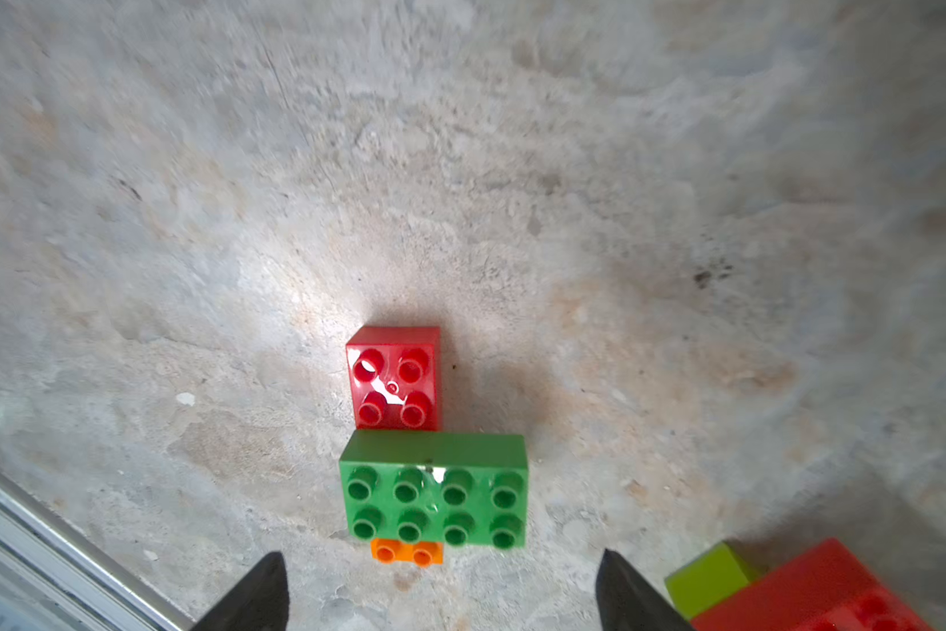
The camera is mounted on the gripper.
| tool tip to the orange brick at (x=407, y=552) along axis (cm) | 3.7 |
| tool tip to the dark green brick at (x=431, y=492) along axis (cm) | 3.3 |
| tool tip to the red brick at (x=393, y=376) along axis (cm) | 5.6 |
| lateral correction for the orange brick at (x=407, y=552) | left |
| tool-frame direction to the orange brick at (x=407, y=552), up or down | down |
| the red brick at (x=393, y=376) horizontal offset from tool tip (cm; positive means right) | -1.7 |
